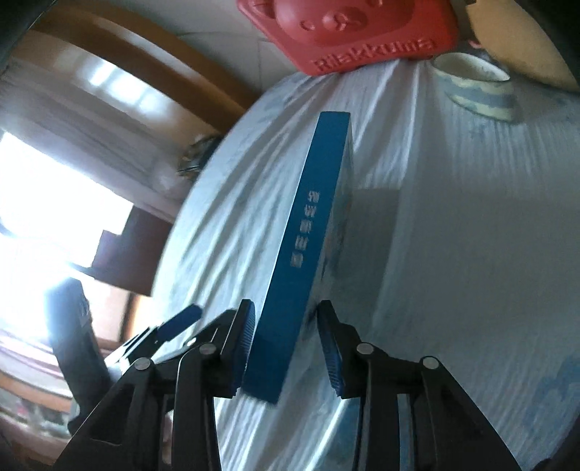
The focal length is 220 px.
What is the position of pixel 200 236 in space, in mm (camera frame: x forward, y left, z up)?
(364, 146, 19)

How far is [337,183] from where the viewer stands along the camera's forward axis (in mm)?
113

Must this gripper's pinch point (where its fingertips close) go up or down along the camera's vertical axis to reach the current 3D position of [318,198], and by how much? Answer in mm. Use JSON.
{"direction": "up", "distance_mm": 61}

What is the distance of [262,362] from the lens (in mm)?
90

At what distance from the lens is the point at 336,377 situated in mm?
72

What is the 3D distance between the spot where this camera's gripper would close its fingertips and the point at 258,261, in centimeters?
12.6

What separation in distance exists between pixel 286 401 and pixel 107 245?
4.483 feet

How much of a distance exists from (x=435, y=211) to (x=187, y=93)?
0.612 metres

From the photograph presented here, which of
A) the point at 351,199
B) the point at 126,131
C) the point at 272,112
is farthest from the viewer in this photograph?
the point at 126,131

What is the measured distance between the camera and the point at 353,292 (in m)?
0.169

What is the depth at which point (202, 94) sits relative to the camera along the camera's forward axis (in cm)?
44.7

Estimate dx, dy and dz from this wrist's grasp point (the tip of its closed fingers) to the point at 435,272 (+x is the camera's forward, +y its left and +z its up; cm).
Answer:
(0.3, -10.5, 1.8)

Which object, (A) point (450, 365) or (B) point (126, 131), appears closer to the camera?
(A) point (450, 365)

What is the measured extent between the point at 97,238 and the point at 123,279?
11.94 inches

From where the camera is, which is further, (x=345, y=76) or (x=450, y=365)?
(x=345, y=76)

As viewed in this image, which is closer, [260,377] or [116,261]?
[260,377]

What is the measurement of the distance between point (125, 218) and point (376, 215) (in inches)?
54.48

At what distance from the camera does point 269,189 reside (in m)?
0.282

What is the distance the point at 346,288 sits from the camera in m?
0.174

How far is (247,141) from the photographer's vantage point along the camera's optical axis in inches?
14.99

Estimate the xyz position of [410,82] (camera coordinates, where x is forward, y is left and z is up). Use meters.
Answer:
(0.192, -0.157, 0.209)

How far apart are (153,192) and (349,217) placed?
3.454 ft

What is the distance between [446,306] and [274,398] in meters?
0.122

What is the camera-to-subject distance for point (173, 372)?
65 mm

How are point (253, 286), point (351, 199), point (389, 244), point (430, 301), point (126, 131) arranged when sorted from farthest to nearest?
point (126, 131)
point (253, 286)
point (351, 199)
point (389, 244)
point (430, 301)

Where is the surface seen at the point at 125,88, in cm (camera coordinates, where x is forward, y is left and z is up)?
(39.1, 46.0, 45.4)

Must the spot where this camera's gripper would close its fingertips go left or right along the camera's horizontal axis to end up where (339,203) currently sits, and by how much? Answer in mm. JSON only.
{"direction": "right", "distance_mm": 31}
